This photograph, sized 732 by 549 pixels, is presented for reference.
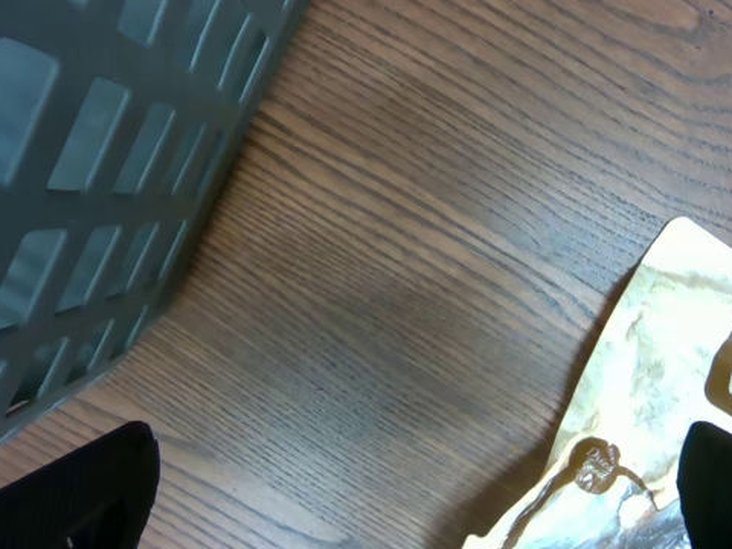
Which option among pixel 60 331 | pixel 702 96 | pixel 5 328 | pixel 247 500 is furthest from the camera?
pixel 247 500

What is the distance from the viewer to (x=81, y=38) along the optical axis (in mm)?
105

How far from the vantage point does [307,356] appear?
23.7 cm

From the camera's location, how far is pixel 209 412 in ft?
0.814

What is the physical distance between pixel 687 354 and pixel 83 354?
9.05 inches

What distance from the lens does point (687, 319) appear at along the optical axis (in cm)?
19.2

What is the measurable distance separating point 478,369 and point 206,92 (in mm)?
157

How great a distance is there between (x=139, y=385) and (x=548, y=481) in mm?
198

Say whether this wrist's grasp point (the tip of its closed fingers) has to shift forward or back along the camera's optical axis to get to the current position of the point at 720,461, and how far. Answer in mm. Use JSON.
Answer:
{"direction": "back", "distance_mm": 24}

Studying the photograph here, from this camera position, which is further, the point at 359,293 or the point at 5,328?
the point at 359,293

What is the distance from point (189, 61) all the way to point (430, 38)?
111 mm

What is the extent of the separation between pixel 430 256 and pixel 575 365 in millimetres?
82

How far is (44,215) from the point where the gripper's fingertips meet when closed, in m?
0.100

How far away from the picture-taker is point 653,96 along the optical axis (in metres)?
0.201

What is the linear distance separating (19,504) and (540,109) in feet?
0.696

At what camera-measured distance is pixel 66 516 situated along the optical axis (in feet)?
0.233

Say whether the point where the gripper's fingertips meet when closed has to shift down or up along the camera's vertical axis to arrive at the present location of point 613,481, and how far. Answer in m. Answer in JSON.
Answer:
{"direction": "down", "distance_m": 0.052}

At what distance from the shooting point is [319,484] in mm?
242

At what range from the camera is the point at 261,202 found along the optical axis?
23.4cm

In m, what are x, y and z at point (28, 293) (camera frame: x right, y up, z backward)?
(-0.086, -0.005, -0.134)

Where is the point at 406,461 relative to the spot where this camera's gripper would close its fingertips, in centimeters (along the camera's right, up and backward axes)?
(1.2, -5.5, -13.9)

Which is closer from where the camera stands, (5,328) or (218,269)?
(5,328)

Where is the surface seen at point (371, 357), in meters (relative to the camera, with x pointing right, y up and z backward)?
(0.003, -0.039, -0.232)

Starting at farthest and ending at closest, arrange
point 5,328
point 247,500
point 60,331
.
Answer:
point 247,500
point 60,331
point 5,328

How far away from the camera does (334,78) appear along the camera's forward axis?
0.223 metres

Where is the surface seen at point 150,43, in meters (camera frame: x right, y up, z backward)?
(-0.053, 0.057, -0.126)

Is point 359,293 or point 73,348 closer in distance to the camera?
point 73,348
